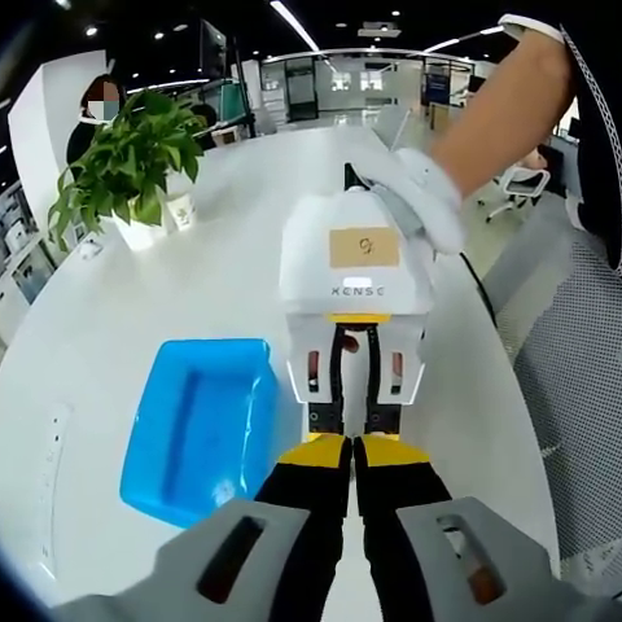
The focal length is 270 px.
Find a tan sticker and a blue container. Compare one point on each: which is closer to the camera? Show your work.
Tan sticker: pixel (369, 246), depth: about 9.5 cm
Blue container: pixel (200, 439), depth: about 21.0 cm
Comparison: 9.5 < 21.0
Closer: tan sticker
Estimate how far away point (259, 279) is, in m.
0.37
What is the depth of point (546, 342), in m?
0.24
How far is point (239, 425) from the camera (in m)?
0.22
